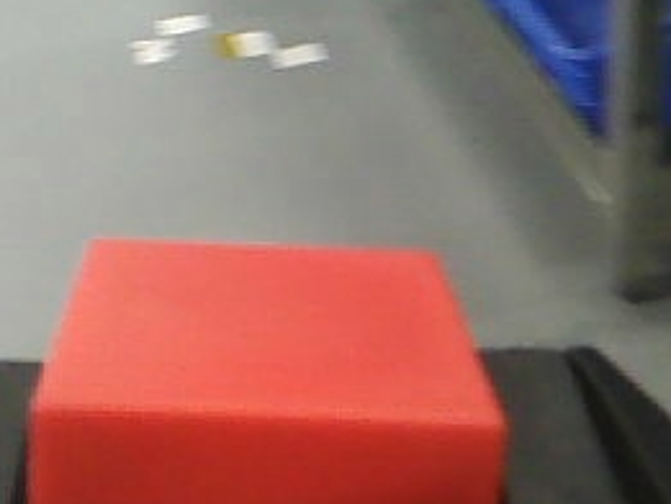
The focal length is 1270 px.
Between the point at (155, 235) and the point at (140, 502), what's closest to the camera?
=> point at (140, 502)
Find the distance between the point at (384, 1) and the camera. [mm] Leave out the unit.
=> 1884
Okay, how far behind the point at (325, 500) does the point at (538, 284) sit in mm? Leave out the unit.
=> 1360
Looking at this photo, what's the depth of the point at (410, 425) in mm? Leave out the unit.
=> 91
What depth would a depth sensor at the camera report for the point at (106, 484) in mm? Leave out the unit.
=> 90
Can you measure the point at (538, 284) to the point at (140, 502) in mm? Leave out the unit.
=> 1383
